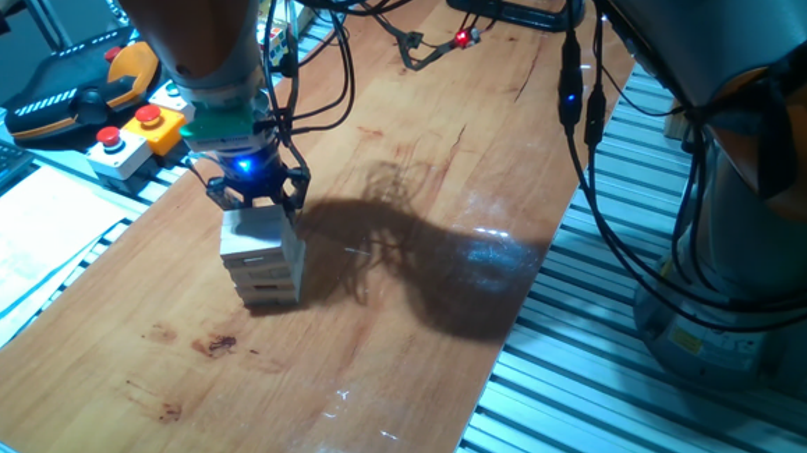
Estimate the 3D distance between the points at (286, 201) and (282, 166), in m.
0.069
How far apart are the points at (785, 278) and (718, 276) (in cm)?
6.2
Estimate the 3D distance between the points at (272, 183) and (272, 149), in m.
0.060
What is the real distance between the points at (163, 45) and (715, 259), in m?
0.615
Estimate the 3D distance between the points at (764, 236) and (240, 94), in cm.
58.6
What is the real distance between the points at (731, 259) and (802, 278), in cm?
7.0
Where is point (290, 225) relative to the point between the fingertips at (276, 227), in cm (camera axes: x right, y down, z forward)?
2.4, -0.4, -1.5
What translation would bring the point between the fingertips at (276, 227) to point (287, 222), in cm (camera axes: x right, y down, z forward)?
2.2, -0.9, -2.1
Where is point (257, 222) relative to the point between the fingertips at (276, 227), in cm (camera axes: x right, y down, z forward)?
-2.1, -0.9, -2.7
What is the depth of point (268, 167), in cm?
82.8
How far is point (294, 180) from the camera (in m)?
0.877
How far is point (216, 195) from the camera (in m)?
0.870
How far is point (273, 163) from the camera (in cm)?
83.4
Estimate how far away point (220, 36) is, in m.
0.662
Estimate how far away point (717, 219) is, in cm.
67.9
